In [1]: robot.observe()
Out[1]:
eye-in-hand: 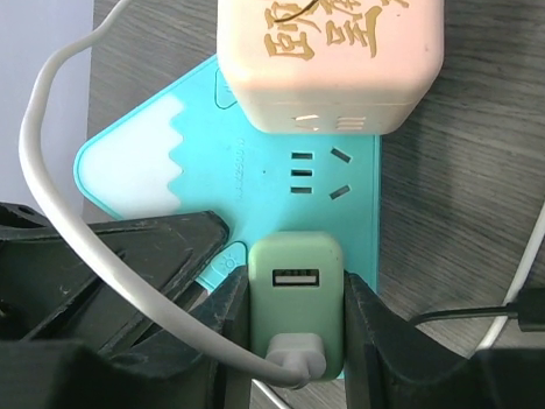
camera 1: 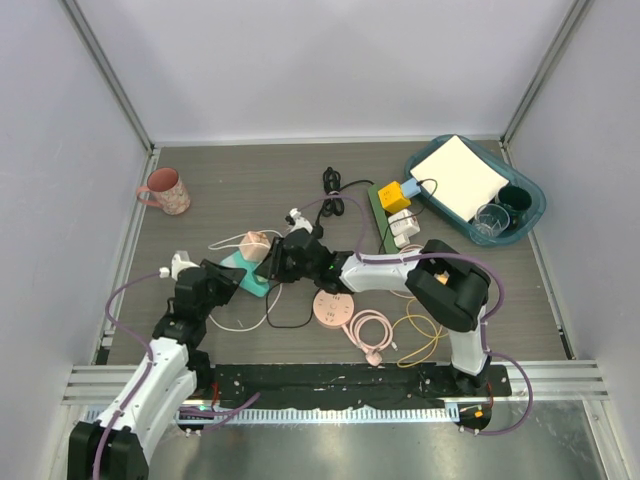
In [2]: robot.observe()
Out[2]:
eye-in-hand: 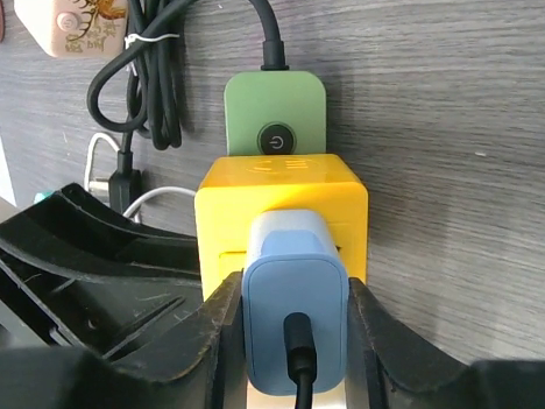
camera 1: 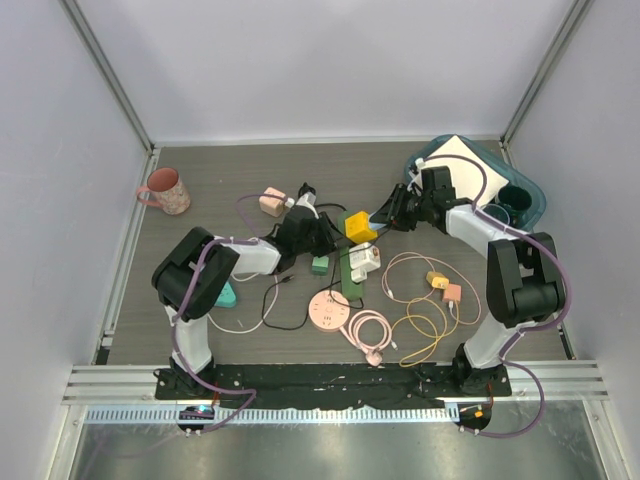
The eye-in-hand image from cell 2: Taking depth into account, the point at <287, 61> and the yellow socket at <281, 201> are 4.6 inches apart.
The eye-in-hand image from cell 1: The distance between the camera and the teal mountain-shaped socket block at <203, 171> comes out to 6.6 inches.
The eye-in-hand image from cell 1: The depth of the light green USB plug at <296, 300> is 4.7 inches.
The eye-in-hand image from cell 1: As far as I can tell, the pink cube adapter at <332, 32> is 4.2 inches from the camera.
